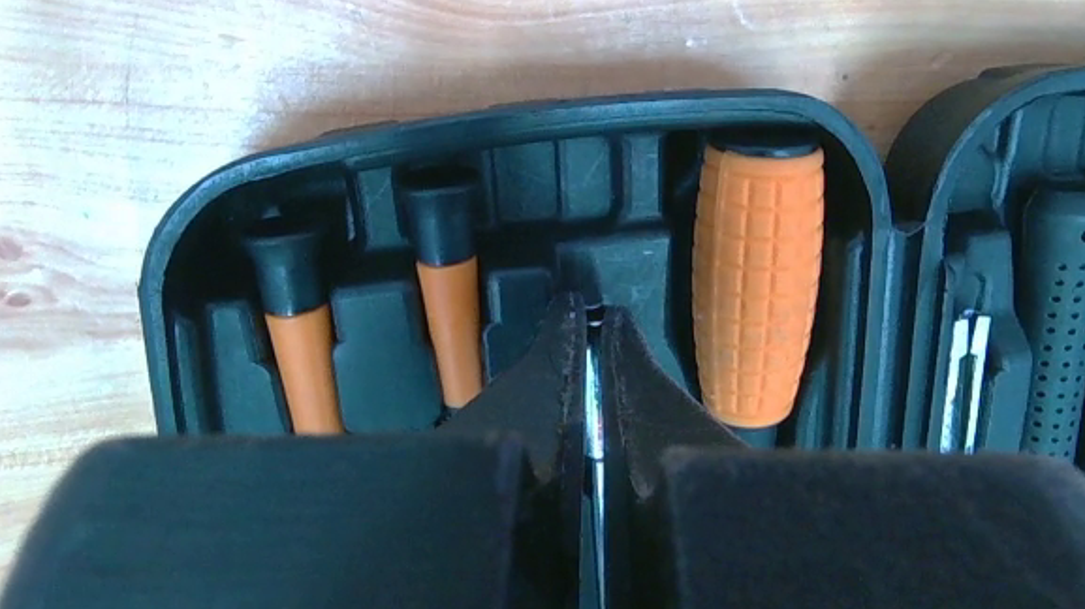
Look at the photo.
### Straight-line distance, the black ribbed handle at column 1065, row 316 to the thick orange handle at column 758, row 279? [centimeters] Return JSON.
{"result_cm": 8.4}

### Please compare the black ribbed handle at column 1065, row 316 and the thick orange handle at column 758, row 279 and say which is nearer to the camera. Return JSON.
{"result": "thick orange handle"}

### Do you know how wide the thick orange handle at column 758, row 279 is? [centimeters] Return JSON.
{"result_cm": 2.5}

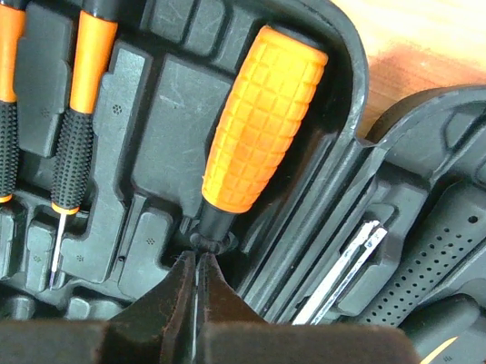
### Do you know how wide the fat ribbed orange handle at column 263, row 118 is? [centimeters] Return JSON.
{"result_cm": 2.4}

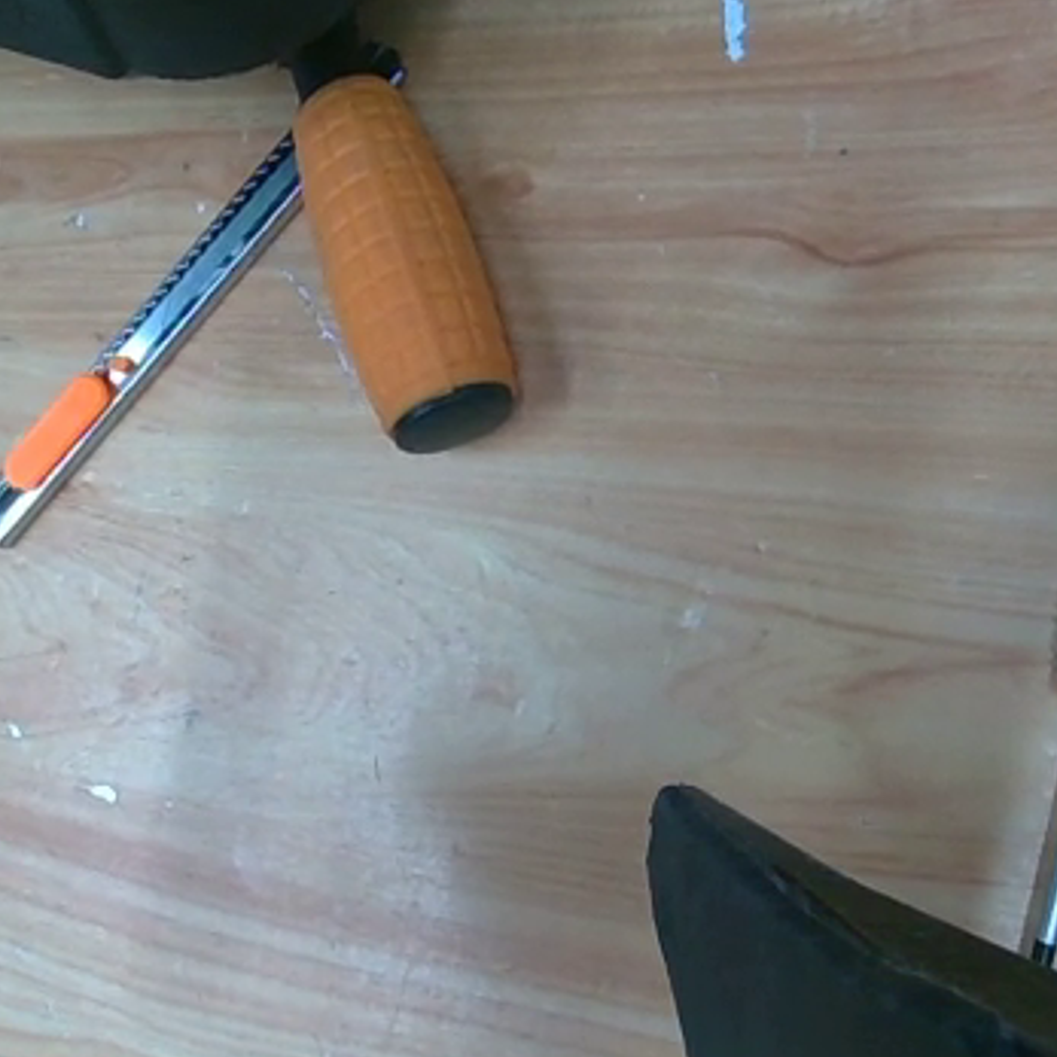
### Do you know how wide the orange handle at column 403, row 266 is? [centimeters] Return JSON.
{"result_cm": 2.6}

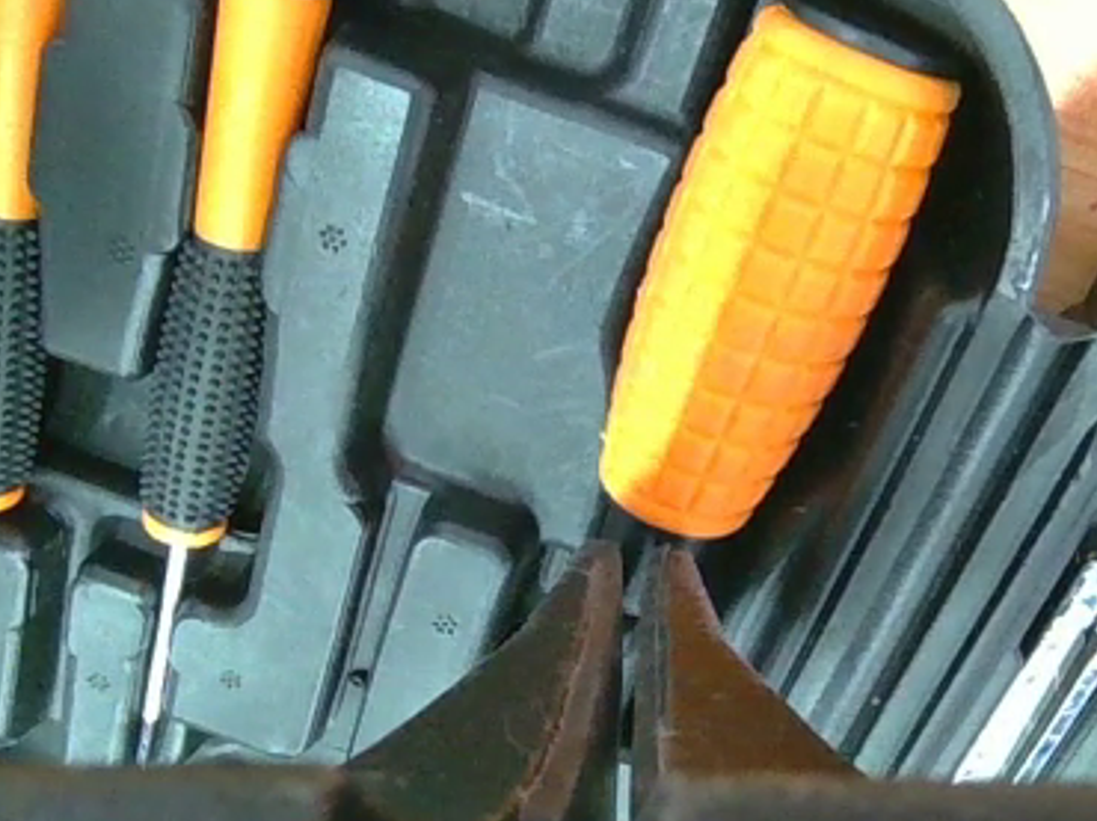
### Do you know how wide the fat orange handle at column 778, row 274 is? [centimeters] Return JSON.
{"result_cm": 2.5}

